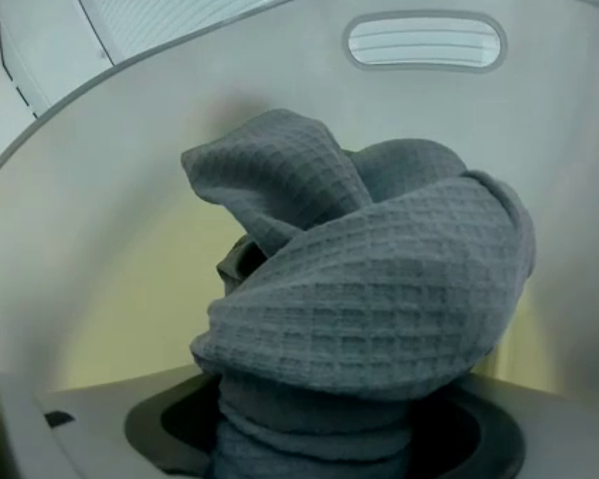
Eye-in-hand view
I need to know: is the surface at <324, 101> nearer the camera than the surface at <421, 104> is?
[a] No [b] Yes
a
Of the surface at <299, 106> and the surface at <463, 119>, which sits deeper in the scene?
[a] the surface at <299, 106> [b] the surface at <463, 119>
a
Which lies at the greater depth: the surface at <401, 65> or the surface at <261, 67>?
[a] the surface at <261, 67> [b] the surface at <401, 65>
a
